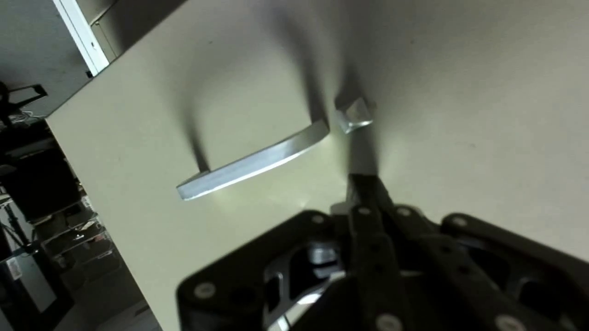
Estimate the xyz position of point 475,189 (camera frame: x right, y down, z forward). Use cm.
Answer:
(9.3, 1.2, 17.7)

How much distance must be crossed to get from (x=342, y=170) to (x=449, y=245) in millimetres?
118

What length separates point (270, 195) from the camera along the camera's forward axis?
10.13 inches

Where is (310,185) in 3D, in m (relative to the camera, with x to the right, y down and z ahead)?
(0.009, 0.013, 0.233)

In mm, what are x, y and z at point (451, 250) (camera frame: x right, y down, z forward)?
(44, 24, 97)

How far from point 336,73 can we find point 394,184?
7.3 centimetres

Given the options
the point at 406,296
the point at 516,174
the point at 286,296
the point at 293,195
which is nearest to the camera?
the point at 406,296

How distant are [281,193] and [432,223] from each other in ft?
0.451

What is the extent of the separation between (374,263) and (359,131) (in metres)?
0.118

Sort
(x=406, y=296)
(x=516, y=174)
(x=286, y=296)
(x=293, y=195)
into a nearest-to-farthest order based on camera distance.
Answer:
(x=406, y=296) < (x=286, y=296) < (x=516, y=174) < (x=293, y=195)

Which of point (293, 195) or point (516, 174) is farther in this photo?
point (293, 195)

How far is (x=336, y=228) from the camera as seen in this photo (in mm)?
124

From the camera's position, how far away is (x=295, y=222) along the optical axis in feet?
0.385

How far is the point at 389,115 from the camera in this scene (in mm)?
185

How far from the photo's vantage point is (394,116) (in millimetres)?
185

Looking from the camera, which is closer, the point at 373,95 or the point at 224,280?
the point at 224,280

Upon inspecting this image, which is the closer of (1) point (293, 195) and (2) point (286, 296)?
(2) point (286, 296)

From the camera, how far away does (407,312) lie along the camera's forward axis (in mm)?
72

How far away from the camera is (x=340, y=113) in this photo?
0.638 ft

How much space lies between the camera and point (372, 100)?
18.7 cm

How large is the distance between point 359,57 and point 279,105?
62 mm

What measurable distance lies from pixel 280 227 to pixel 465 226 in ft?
0.208

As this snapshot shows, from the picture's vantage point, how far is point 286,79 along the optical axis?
0.210m
